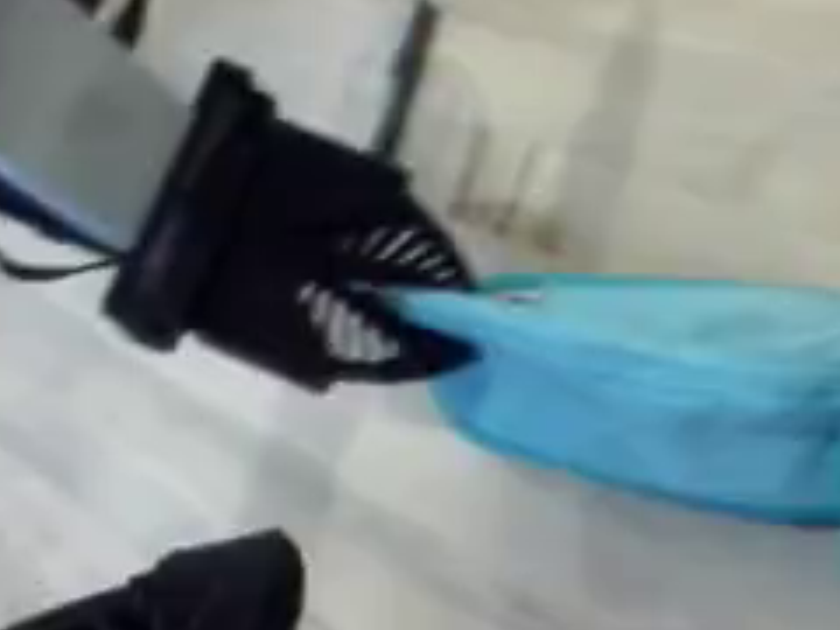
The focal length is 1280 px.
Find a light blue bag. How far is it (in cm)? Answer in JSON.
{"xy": [726, 397], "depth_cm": 40.7}
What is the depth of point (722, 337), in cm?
42.2
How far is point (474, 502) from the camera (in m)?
0.565
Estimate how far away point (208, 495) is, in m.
0.664
